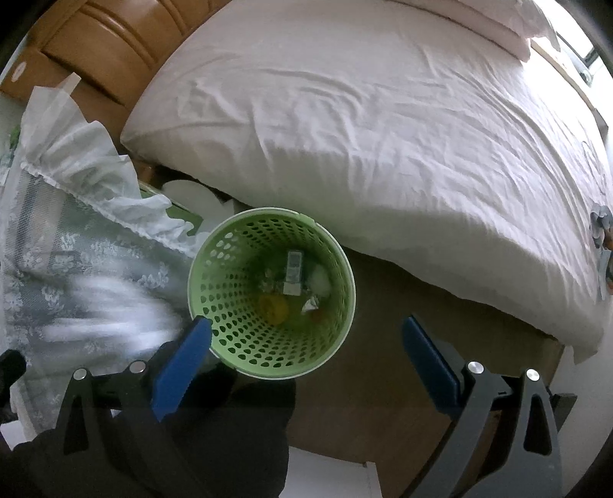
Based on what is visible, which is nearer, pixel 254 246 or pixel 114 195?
pixel 114 195

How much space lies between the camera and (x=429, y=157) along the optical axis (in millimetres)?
359

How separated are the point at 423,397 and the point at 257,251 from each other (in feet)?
2.75

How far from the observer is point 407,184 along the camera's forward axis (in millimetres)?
354

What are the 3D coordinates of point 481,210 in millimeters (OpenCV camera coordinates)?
(313, -75, 329)

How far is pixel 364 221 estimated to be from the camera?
40.4cm

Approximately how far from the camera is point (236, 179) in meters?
0.44

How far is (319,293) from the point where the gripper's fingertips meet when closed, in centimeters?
42.7

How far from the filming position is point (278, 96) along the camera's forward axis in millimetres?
406

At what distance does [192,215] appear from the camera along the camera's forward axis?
45.3 cm

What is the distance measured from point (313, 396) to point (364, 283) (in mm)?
470

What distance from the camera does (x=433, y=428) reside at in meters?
0.70

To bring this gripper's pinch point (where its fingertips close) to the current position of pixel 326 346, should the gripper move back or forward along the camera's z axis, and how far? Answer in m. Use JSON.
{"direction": "forward", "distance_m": 0.211}

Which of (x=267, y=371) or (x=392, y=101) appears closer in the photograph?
(x=267, y=371)

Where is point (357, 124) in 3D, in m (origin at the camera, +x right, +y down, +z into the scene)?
(0.095, -0.236, 0.383)

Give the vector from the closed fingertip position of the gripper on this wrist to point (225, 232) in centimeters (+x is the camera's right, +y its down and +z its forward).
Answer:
(-13.5, -7.0, 25.0)

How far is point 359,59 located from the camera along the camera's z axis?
40.7cm

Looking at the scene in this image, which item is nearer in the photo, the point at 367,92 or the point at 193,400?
the point at 367,92

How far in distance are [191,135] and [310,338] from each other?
50.1cm

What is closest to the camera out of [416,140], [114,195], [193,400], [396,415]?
[114,195]

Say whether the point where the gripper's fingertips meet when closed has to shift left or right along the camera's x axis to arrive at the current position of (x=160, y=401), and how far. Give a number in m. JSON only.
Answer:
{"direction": "left", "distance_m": 0.052}

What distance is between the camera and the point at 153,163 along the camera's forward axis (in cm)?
51.0

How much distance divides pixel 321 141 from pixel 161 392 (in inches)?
16.09

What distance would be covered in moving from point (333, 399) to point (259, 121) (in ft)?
2.98

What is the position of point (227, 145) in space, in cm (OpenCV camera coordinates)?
(-15.4, -21.1, 41.4)

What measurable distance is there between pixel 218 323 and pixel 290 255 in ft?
0.76

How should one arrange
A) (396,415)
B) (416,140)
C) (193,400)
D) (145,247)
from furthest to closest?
(396,415), (193,400), (416,140), (145,247)
